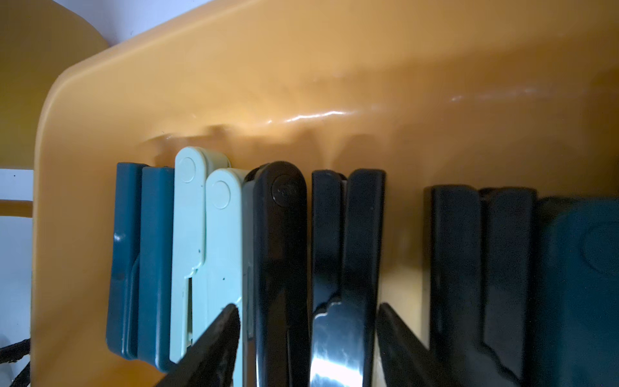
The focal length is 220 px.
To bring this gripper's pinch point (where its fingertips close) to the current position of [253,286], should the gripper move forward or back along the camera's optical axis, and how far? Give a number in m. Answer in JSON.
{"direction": "forward", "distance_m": 0.018}

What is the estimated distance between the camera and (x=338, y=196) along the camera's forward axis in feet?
0.328

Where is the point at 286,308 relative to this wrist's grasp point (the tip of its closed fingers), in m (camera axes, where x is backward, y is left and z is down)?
(-0.015, 0.011, 0.005)

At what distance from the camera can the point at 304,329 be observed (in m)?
0.112

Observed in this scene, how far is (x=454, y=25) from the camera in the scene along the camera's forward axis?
0.075 meters

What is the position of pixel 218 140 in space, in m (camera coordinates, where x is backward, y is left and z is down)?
(-0.167, 0.069, -0.036)

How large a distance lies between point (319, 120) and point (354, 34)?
0.055 meters

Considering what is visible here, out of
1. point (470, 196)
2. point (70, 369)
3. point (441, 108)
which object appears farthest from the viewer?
point (70, 369)

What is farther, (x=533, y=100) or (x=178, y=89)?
(x=178, y=89)

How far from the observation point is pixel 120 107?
0.485 feet

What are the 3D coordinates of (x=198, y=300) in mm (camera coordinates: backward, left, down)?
(-144, 73, 68)

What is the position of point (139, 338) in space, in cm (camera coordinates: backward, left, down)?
(-15.9, 12.4, 10.1)

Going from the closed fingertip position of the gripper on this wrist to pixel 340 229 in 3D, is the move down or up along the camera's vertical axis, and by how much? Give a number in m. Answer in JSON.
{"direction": "up", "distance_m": 0.034}

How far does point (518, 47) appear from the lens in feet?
0.265

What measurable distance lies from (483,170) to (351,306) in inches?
3.37

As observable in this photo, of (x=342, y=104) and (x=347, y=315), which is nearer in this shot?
(x=347, y=315)

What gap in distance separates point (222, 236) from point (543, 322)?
5.85 inches

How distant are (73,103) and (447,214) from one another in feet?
0.722

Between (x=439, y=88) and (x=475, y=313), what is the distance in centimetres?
9.2

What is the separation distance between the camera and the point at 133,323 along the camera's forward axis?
160 millimetres

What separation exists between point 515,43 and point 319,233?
0.102 m

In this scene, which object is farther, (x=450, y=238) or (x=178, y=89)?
(x=178, y=89)

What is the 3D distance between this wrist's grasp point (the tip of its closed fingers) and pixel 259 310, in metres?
0.029

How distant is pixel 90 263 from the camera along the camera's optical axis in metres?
0.164

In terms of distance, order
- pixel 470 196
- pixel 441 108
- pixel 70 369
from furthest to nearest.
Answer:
1. pixel 70 369
2. pixel 441 108
3. pixel 470 196

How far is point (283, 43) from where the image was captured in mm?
87

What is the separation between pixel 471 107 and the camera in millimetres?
103
